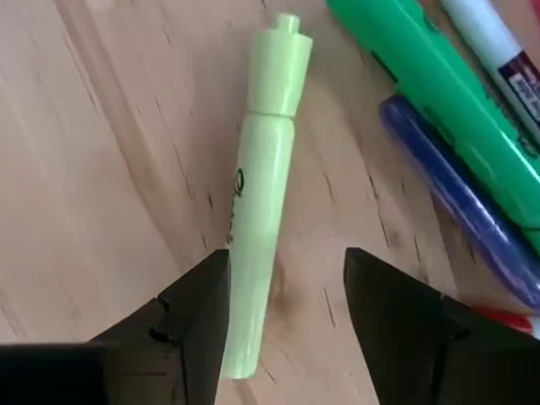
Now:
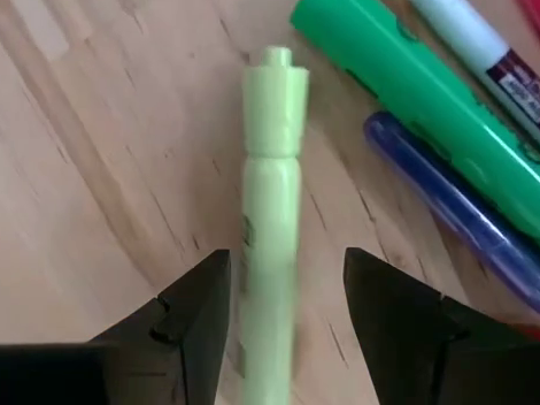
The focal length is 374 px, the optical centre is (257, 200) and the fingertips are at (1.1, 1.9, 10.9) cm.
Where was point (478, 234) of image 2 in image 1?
[472, 218]
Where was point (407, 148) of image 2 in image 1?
[416, 132]
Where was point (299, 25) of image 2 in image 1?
[334, 6]
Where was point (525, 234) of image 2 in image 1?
[514, 222]
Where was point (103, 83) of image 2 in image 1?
[142, 40]
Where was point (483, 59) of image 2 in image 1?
[496, 57]
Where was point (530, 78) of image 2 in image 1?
[536, 79]
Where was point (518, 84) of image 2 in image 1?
[525, 83]
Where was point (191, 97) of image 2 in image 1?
[223, 62]
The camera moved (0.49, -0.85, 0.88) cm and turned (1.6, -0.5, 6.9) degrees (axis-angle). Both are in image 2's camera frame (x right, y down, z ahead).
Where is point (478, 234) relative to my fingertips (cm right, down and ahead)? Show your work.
In image 1: (472, 218)
Lens distortion: small
With the camera's turn undone = (472, 218) rotated by (-1.6, 0.5, -6.9) degrees = (478, 202)
Disparity in y = 202 − 234 = -32 px
Pixels from centre = 202 − 200 = 2 px
Depth = (focal length × move down − pixels from centre × move ahead) ÷ disparity = (374 × (-0.85) − 2 × 0.88) ÷ (-32) = (-317.9 − 1.76) ÷ (-32) = -319.66 ÷ (-32) = 10.0 cm
Right of the camera = (x − centre x) × depth ÷ focal length = (478 − 257) × 10.0 ÷ 374 = 5.9 cm
Down from the camera = (y − centre y) × depth ÷ focal length = (234 − 200) × 10.0 ÷ 374 = 0.9 cm
From the fingertips = (right, down, depth) − fingertips = (5.9, 0.9, 10.0) − (1.1, 1.9, 10.9) = (4.8, -1.0, -0.9) cm
Is that point where the fingertips would close? maybe
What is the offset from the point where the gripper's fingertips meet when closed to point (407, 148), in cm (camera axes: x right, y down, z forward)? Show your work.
In image 1: (416, 132)
Lens distortion: small
With the camera's turn undone = (416, 132) rotated by (-1.6, 0.5, -6.9) degrees = (410, 124)
Disparity in y = 124 − 148 = -24 px
Pixels from centre = 124 − 200 = -76 px
Depth = (focal length × move down − pixels from centre × move ahead) ÷ disparity = (374 × (-0.85) − (-76) × 0.88) ÷ (-24) = (-317.9 − (-66.88)) ÷ (-24) = -251.02 ÷ (-24) = 10.5 cm
Right of the camera = (x − centre x) × depth ÷ focal length = (407 − 257) × 10.5 ÷ 374 = 4.2 cm
Down from the camera = (y − centre y) × depth ÷ focal length = (148 − 200) × 10.5 ÷ 374 = -1.5 cm
From the fingertips = (right, down, depth) − fingertips = (4.2, -1.5, 10.5) − (1.1, 1.9, 10.9) = (3.1, -3.4, -0.4) cm
Is that point where the fingertips would close? no
